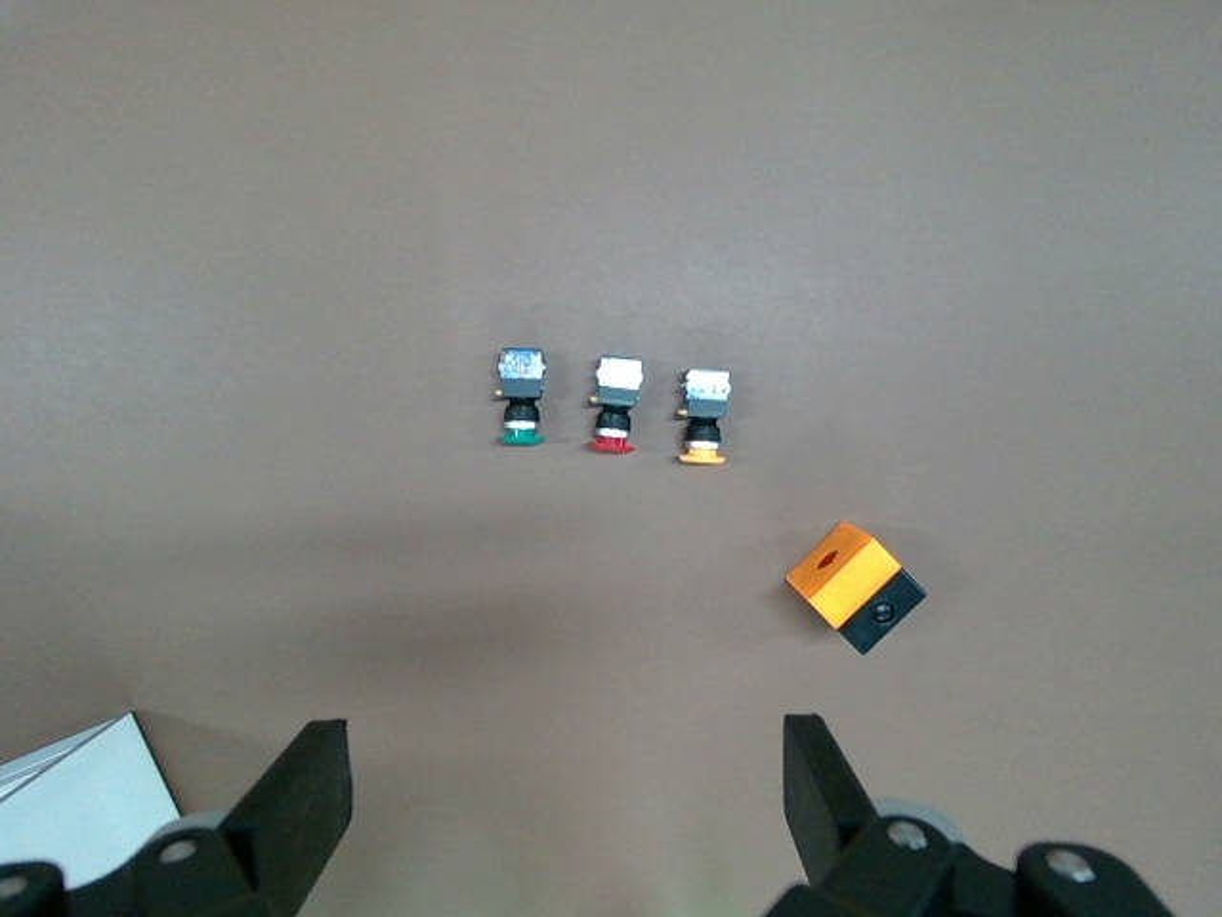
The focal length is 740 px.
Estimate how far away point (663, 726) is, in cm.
66.3
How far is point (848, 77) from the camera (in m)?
0.608
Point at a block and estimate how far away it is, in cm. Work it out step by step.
Pixel: (850, 577)
Edges: (817, 546), (894, 623)
Apparent size = sqrt((894 - 817)**2 + (623 - 546)**2) = 109 px
Physical size ~ 8.9 cm
Depth = focal length * physical size / apparent size = 740 * 8.9 / 109 = 60.4 cm
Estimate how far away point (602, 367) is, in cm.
60.3
